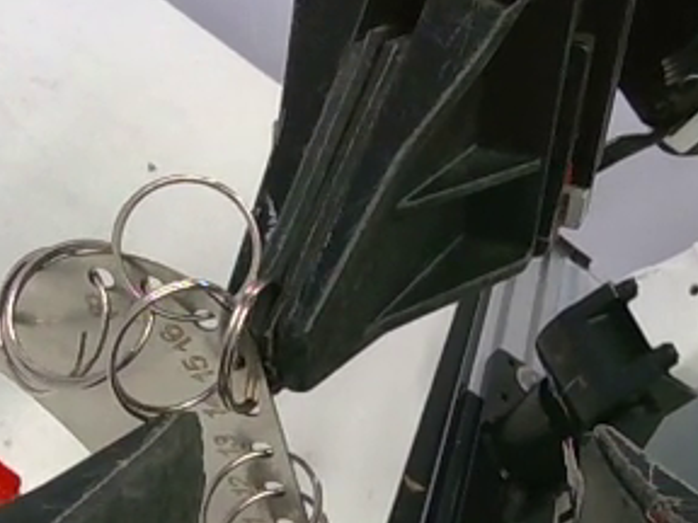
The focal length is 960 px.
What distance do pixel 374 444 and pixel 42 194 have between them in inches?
9.57

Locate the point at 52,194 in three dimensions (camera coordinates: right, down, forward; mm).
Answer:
(-171, -38, 571)

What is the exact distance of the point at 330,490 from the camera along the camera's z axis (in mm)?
531

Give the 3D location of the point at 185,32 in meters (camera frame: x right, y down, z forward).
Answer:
(-0.126, -0.178, 0.770)

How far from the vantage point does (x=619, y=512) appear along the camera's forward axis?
0.364 feet

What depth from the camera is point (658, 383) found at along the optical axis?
52.2 cm

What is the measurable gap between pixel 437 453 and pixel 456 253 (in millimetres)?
423

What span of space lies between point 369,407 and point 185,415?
461 millimetres

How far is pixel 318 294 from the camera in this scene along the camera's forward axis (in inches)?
6.24

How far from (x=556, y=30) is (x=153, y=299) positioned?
3.77 inches

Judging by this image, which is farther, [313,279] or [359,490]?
[359,490]

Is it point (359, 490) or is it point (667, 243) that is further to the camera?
point (667, 243)

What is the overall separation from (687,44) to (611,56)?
95 mm

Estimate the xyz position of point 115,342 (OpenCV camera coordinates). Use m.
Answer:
(-0.037, 0.013, 0.156)

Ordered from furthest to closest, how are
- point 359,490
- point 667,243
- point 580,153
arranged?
point 667,243 → point 359,490 → point 580,153

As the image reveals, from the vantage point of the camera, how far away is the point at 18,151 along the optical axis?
578mm

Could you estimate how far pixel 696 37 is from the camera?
282 mm

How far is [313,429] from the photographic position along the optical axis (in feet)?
1.822

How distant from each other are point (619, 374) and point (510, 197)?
351 millimetres

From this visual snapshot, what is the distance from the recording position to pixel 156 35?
2.447 ft

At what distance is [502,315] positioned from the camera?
0.752m

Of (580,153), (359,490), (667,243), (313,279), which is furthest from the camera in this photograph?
(667,243)
